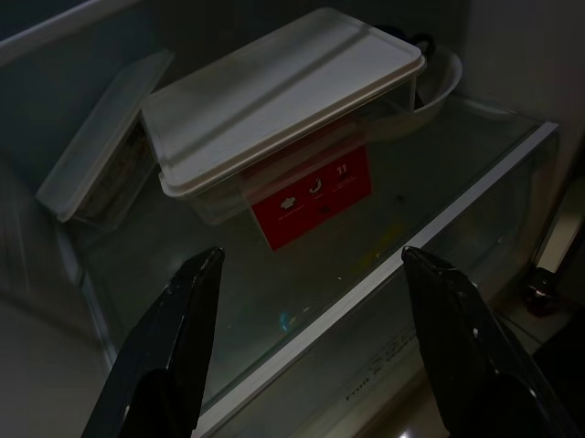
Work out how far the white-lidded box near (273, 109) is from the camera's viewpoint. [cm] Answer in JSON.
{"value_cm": 26.6}

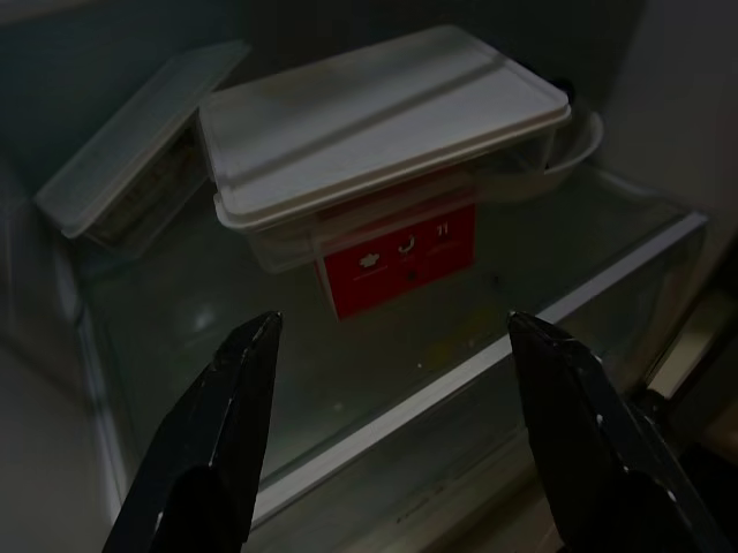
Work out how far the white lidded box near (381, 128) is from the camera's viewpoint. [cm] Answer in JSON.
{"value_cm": 27.0}

